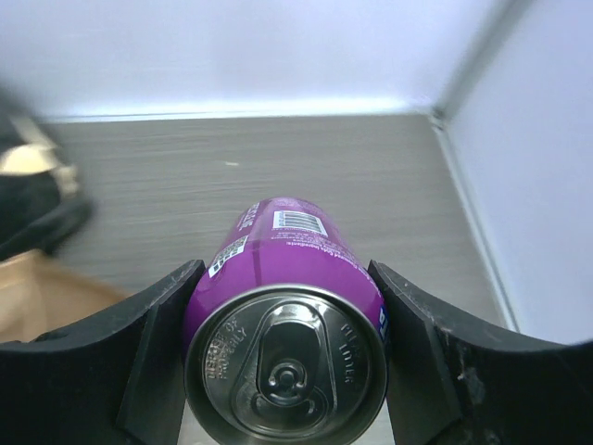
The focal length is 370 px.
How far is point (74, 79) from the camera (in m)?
0.593
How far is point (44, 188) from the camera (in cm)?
49.2
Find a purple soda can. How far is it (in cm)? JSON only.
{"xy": [284, 324], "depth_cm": 9.1}
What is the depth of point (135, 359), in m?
0.086
